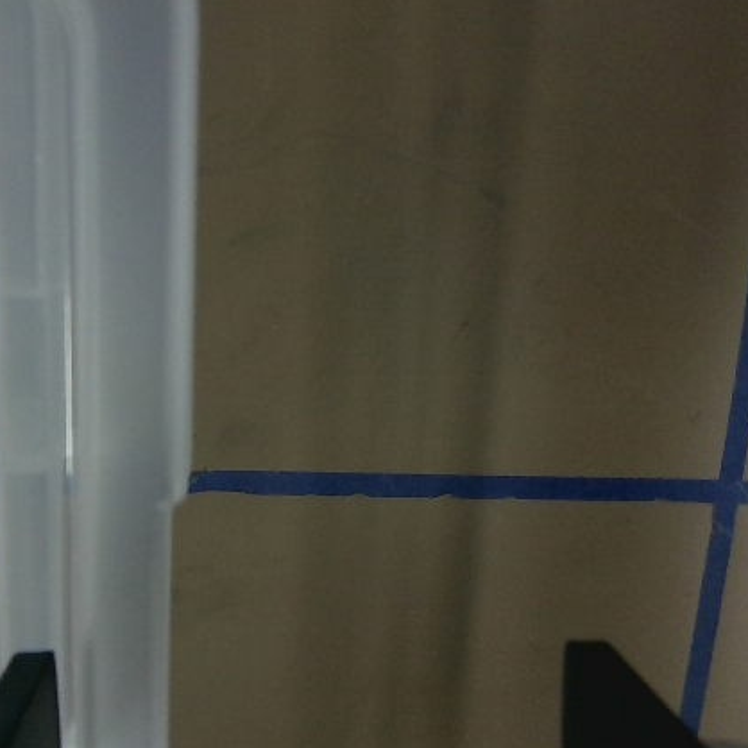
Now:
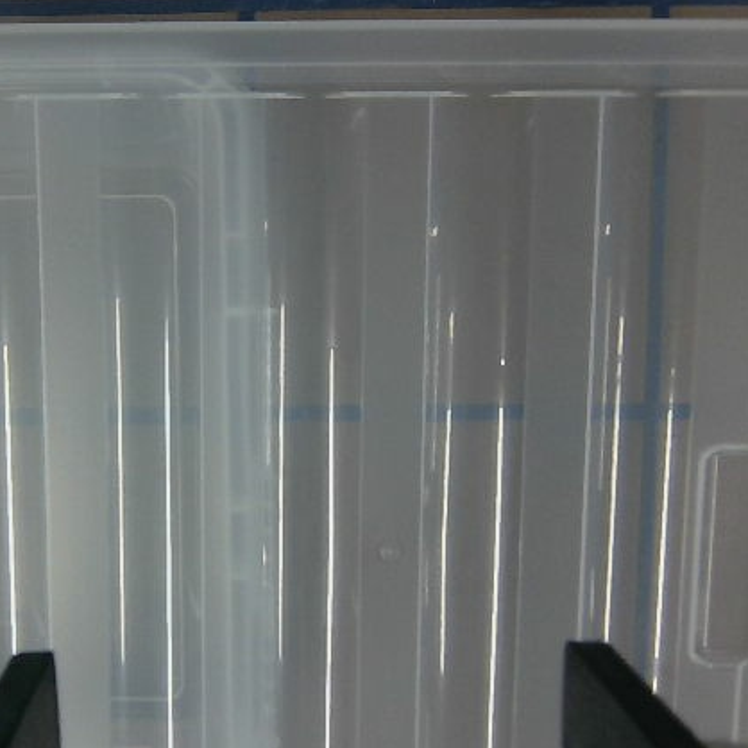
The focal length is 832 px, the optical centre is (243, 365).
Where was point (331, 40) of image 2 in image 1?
out of view
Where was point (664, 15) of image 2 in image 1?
out of view
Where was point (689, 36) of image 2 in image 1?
out of view
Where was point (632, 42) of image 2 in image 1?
out of view
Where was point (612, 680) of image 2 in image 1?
on the gripper
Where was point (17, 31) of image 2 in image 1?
out of view
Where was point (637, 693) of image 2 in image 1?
on the gripper
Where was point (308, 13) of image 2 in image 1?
out of view
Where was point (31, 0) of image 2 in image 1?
out of view
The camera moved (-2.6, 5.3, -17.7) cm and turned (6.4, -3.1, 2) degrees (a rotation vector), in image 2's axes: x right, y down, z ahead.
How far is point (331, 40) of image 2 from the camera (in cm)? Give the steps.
Match in image 1: out of view, so can't triangulate
Depth by eye ≈ 30.4 cm
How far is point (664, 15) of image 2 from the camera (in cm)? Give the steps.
Match in image 1: out of view, so can't triangulate
Depth by eye ≈ 47.3 cm
